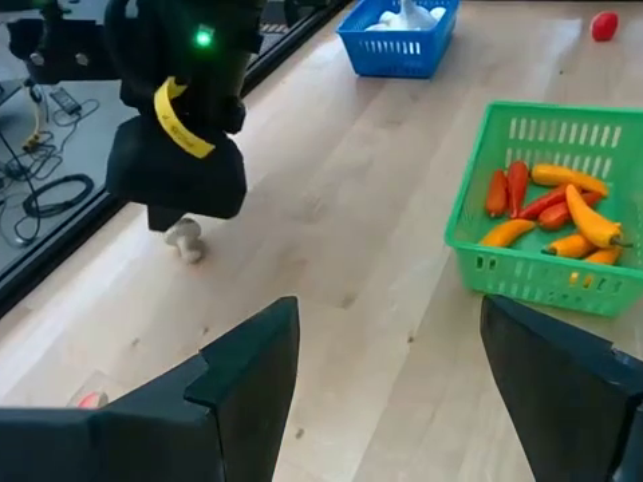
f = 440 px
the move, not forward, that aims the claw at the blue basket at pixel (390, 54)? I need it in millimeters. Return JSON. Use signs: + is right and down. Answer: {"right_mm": 34, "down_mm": -90}
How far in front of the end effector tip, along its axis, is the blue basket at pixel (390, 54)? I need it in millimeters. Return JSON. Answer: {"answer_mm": 415}
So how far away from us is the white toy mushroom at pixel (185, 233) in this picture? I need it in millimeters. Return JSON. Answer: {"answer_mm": 337}
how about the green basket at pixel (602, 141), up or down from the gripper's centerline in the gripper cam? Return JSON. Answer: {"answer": "up"}
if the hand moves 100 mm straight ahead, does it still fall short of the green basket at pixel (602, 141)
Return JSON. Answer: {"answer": true}
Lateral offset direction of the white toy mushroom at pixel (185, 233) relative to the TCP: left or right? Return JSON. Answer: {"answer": "left"}
